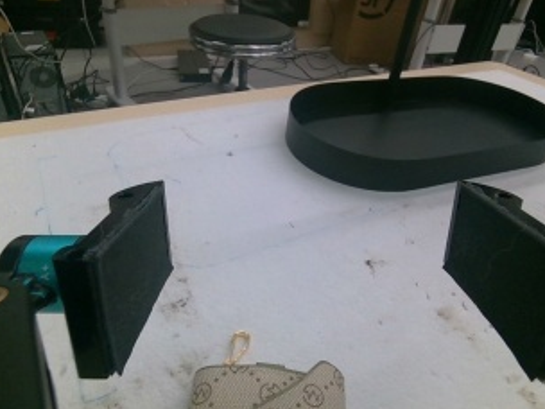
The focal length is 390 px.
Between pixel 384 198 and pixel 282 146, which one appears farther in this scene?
pixel 282 146

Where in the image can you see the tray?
(422, 155)

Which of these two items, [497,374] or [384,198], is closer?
[497,374]

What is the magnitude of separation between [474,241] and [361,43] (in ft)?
9.21

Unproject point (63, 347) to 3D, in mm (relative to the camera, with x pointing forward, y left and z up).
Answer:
(187, 100, -68)

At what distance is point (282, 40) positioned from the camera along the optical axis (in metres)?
1.12

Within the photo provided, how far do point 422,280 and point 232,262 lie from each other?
0.12 metres

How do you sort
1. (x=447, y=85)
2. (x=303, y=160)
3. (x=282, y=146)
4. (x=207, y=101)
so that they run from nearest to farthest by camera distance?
1. (x=303, y=160)
2. (x=282, y=146)
3. (x=207, y=101)
4. (x=447, y=85)

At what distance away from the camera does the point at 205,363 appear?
18.6 centimetres

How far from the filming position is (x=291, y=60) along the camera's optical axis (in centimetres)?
259.9

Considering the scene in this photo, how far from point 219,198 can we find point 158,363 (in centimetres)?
13.3

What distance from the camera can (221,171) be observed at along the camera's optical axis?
12.48 inches

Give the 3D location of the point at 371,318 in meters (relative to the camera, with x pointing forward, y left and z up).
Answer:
(0.214, -0.055, -0.063)

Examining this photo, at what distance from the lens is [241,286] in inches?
8.85

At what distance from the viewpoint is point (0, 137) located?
1.095 feet

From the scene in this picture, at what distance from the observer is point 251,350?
0.19 metres

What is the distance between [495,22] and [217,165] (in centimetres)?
191.6

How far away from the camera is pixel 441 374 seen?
191mm
